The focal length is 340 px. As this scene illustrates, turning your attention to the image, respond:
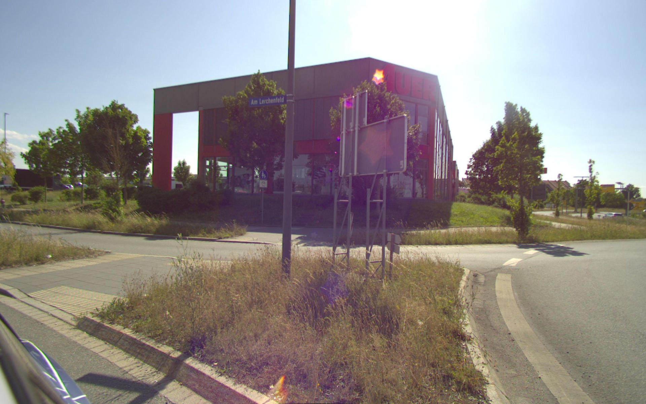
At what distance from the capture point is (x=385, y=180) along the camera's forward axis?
568cm

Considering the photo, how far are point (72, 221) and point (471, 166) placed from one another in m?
44.7

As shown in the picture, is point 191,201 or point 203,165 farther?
point 203,165

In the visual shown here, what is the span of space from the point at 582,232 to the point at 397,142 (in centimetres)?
1518

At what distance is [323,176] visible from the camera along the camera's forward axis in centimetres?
3272

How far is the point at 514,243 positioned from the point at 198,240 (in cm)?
1253

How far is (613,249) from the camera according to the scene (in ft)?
37.3

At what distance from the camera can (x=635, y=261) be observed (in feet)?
28.6

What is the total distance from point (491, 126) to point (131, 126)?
2878 cm

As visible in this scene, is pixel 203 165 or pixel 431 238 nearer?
pixel 431 238

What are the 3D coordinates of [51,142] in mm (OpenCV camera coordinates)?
(-21249, -4560, 26810)

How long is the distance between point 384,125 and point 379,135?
0.20m

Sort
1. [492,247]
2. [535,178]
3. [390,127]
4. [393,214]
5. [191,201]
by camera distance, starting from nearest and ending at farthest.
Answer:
[390,127] < [492,247] < [535,178] < [393,214] < [191,201]

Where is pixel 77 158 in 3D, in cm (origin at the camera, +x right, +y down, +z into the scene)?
(-2065, -358, 2885)

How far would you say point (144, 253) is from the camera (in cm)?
985

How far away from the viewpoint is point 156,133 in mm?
35323

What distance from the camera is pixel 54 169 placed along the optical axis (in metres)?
31.4

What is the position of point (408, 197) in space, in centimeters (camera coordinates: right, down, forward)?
(754, -25, 2805)

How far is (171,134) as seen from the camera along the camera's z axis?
3480 centimetres

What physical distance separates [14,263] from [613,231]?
23.6 metres

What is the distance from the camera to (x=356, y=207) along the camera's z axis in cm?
2350

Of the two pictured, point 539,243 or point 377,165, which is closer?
point 377,165

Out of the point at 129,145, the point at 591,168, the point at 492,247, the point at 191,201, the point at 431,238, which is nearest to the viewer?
the point at 492,247
